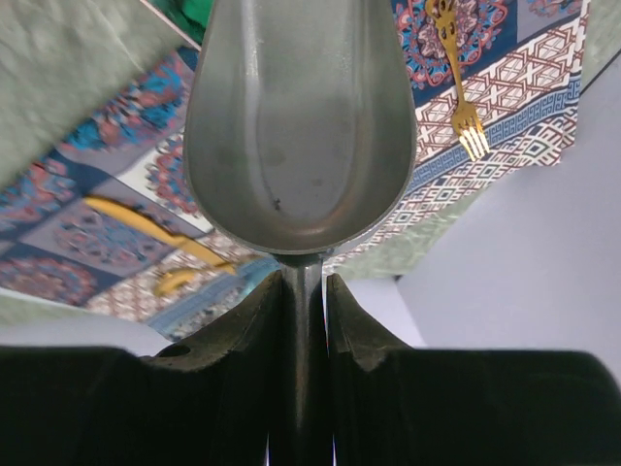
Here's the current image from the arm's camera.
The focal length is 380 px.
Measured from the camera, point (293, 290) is 0.115m away.
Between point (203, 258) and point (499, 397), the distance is 0.444m.
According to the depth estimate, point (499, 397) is 0.031m from the camera.
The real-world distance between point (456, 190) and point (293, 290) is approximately 0.446m.
